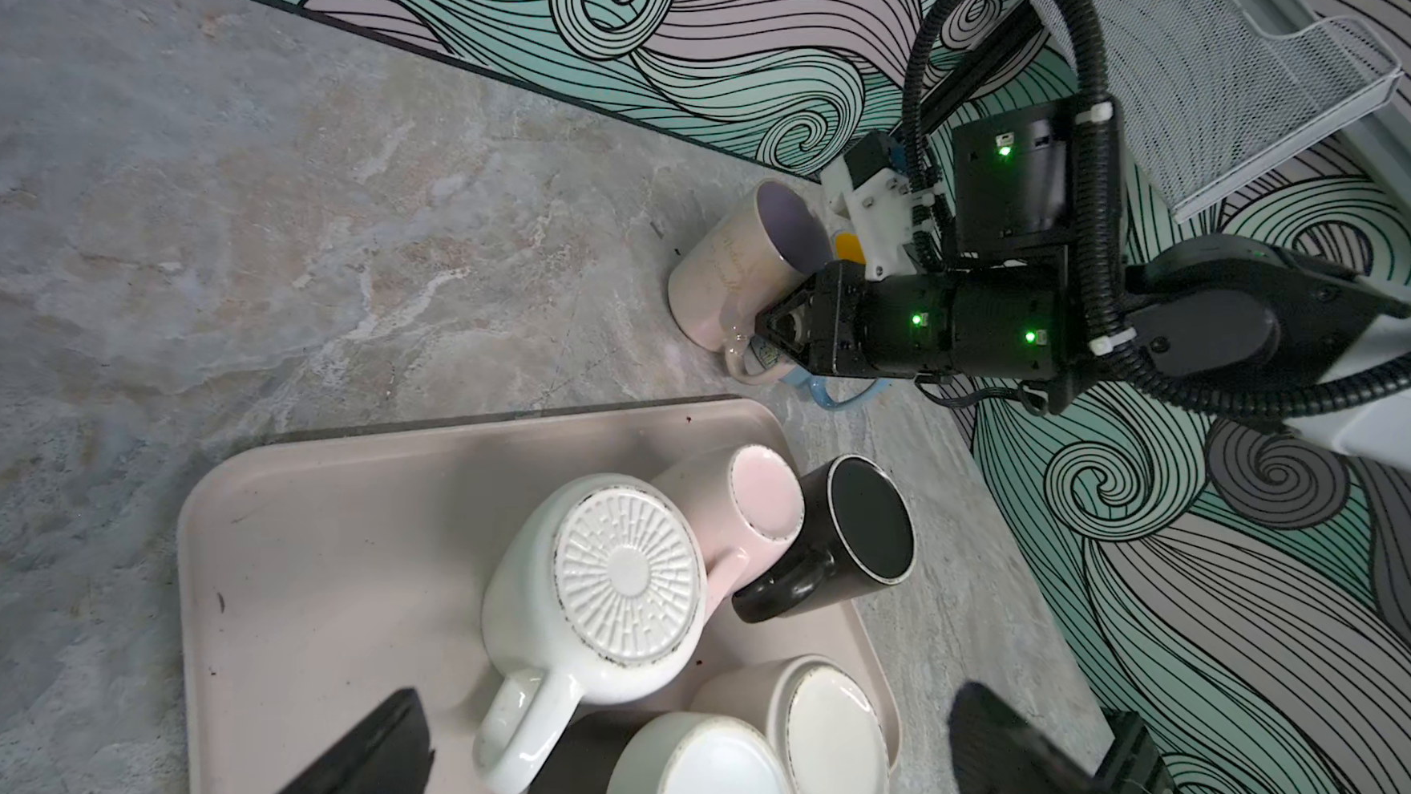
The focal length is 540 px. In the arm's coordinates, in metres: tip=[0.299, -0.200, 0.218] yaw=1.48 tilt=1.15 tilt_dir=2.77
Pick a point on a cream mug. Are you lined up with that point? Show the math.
Cream mug: at (728, 263)
Spot straight below the gripper: (428, 770)
Error right in the image ≈ 0.120 m
Error up in the image ≈ 0.298 m
Image right, in the arm's axes = (cos(yaw), sin(yaw)) = (cos(1.48), sin(1.48)) = (0.091, 0.996)
Image up, in the arm's axes = (-sin(yaw), cos(yaw)) = (-0.996, 0.091)
Move = error right * image right + error up * image up = 0.120 * (0.091, 0.996) + 0.298 * (-0.996, 0.091) = (-0.286, 0.147) m
New position = tip + move = (0.299, -0.200) + (-0.286, 0.147) = (0.013, -0.053) m
Distance to move = sqrt((-0.286)^2 + 0.147^2) = 0.322 m
Lined up (within 0.02 m)? 0.322 >= 0.02, so no
